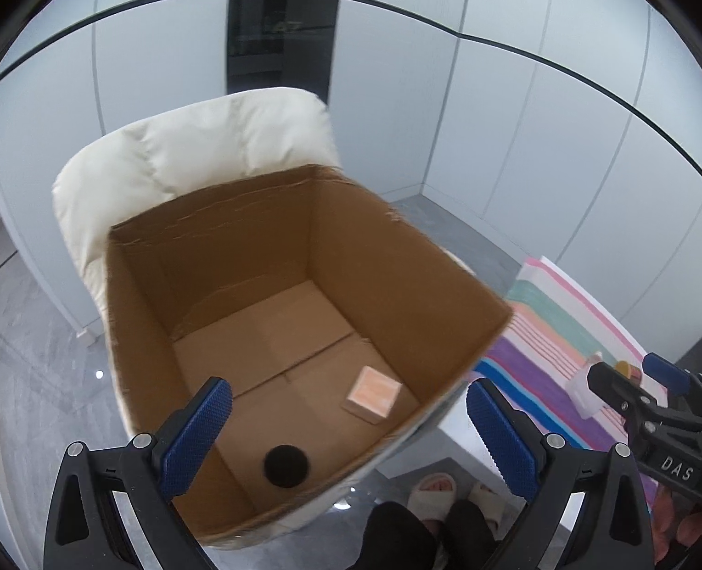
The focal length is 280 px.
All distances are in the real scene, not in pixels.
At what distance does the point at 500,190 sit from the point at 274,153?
121.4 centimetres

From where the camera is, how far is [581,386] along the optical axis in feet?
1.043

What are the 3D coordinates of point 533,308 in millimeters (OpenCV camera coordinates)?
(350, 40, 459)

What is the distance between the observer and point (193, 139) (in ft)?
1.178

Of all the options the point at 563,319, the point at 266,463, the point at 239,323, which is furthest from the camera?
the point at 563,319

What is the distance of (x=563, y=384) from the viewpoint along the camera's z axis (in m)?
0.351

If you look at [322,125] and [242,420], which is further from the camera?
[322,125]

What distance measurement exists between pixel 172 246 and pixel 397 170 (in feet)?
4.291

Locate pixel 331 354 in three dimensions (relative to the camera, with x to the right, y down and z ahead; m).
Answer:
(-0.028, 0.099, 0.395)

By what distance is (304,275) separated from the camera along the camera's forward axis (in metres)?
0.478

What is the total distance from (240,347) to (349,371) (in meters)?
0.161

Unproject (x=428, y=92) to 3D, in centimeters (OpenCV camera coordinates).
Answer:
(38.0, -95.3, 111.2)

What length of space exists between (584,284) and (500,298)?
1298 mm

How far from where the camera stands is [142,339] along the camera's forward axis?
0.684 feet

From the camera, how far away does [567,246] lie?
1.049 m

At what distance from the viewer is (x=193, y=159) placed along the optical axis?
0.369m

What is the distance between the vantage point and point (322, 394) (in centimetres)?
35.1

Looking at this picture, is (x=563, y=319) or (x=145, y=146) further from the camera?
(x=563, y=319)

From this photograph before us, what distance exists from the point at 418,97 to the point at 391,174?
43.9 centimetres

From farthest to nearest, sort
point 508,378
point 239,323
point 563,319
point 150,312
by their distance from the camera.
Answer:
point 563,319 → point 239,323 → point 508,378 → point 150,312

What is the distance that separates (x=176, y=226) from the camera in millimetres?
273

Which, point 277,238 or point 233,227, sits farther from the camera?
point 277,238

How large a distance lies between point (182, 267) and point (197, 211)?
0.080 m
